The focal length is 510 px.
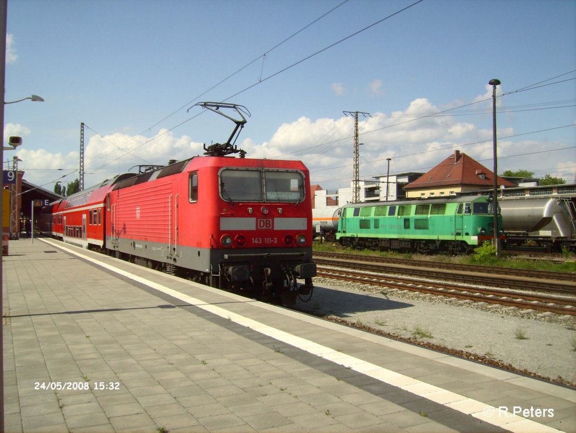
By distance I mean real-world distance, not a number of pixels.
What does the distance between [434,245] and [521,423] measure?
76.2ft

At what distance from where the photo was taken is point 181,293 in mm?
10180

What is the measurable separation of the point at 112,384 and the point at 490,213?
2293 cm

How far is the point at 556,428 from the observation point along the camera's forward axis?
3904mm

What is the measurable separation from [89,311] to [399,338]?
5130 mm

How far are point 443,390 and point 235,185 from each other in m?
6.53

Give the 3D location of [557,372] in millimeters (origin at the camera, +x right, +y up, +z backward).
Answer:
(3696, -2139, -7055)

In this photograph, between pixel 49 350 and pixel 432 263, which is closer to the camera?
pixel 49 350

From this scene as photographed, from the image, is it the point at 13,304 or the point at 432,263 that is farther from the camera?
the point at 432,263

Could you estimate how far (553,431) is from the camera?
12.6 feet

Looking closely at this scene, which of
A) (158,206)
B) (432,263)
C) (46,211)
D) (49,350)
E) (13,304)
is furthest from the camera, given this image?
(46,211)

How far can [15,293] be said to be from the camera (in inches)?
420

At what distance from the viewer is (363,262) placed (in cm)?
2256

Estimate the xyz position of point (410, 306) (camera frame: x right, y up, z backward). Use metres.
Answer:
(2.86, -2.10, -11.98)

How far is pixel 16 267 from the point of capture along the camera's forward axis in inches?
662

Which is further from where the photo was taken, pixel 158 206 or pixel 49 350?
pixel 158 206

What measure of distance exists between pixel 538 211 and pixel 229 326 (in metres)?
24.8

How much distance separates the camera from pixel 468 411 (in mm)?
4191

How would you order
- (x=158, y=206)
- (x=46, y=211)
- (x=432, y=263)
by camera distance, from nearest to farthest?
(x=158, y=206)
(x=432, y=263)
(x=46, y=211)

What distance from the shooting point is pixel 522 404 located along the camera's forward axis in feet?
14.4

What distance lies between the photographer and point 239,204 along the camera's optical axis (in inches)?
402

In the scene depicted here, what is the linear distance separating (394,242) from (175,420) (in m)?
25.6

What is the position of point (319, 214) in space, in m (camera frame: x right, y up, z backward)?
(2.63, 0.14, -43.25)
